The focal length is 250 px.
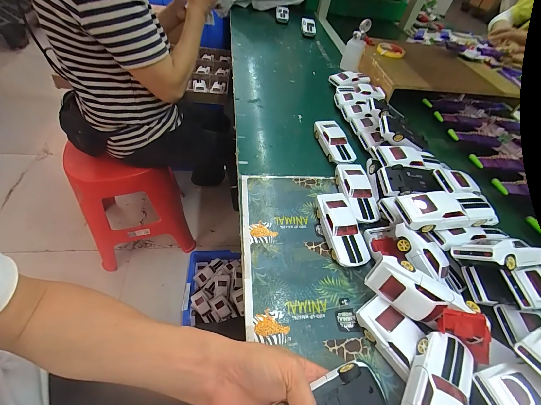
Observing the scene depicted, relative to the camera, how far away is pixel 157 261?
1.116m

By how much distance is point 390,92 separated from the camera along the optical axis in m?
0.674

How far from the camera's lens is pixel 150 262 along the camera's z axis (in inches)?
43.88

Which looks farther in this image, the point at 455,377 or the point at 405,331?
the point at 405,331

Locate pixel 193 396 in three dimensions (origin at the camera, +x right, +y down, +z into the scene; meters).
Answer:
(-0.071, 0.179, 0.234)

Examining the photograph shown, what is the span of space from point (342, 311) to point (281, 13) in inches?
46.52

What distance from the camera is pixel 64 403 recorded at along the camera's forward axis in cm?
33.8

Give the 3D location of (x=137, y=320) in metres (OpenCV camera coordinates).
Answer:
(-0.147, 0.132, 0.282)

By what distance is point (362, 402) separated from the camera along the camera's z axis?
240mm

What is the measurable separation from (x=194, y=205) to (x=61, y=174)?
0.936m

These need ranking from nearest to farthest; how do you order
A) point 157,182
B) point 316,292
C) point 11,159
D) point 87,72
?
1. point 316,292
2. point 87,72
3. point 157,182
4. point 11,159

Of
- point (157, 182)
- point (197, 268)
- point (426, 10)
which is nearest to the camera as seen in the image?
point (157, 182)

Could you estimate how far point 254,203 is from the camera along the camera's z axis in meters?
0.448

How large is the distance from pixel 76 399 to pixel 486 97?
1.159 m

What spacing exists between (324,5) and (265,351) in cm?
124.5

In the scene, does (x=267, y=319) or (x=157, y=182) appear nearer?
(x=267, y=319)

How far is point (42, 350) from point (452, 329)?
43.6 cm

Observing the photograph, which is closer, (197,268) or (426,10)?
(197,268)

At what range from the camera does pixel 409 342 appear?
0.295 m

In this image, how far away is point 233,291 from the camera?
982 mm

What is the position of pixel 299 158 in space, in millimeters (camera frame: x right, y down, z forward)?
(60, -91, 530)

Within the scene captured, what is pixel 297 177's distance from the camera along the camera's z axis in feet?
1.627

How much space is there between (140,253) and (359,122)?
3.444 feet
